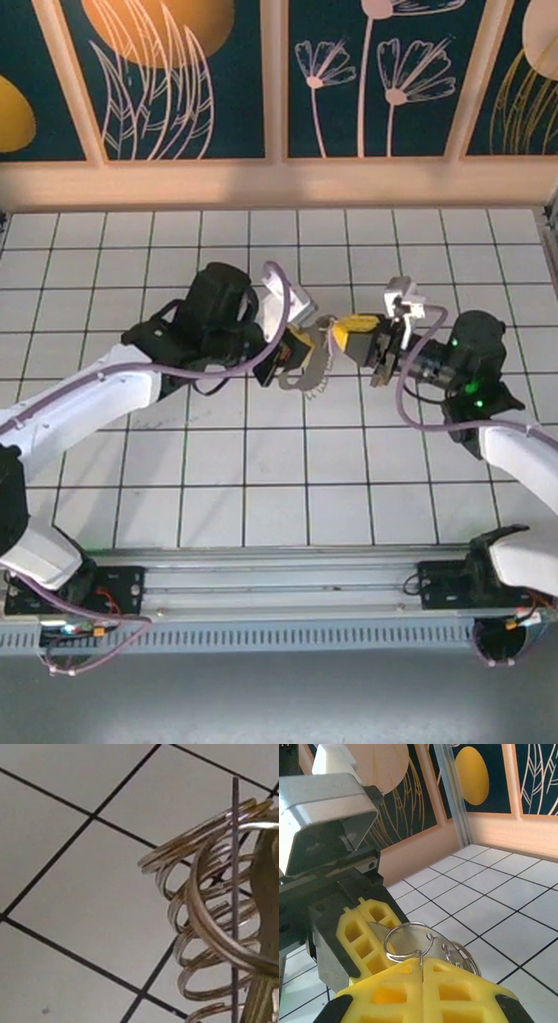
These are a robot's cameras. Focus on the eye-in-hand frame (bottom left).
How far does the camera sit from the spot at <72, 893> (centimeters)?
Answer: 36 cm
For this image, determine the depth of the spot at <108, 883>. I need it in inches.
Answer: 14 in
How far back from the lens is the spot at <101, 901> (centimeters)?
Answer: 36 cm
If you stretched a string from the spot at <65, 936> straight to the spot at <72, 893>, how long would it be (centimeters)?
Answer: 3 cm
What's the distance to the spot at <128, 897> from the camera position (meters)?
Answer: 0.36 m
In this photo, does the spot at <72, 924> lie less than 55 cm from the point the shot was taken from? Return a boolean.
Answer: True
